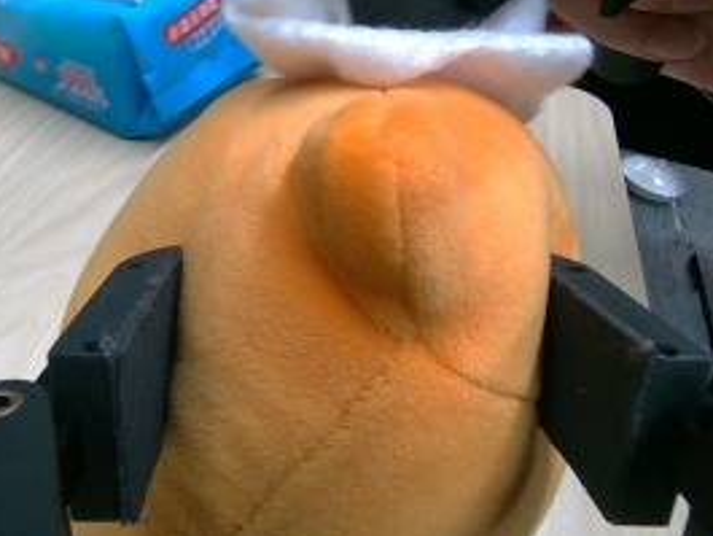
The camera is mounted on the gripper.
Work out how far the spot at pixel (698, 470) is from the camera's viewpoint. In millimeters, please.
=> It's roughly 69 mm from the lens.
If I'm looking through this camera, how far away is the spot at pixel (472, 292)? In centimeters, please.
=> Approximately 7.7 cm.
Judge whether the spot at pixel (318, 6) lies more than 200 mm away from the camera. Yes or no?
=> no
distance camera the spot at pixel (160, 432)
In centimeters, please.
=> The spot at pixel (160, 432) sits about 7.9 cm away.
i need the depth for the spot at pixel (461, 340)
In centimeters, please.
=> It's roughly 7.6 cm from the lens.
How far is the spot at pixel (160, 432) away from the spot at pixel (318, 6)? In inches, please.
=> My estimate is 2.9 in.
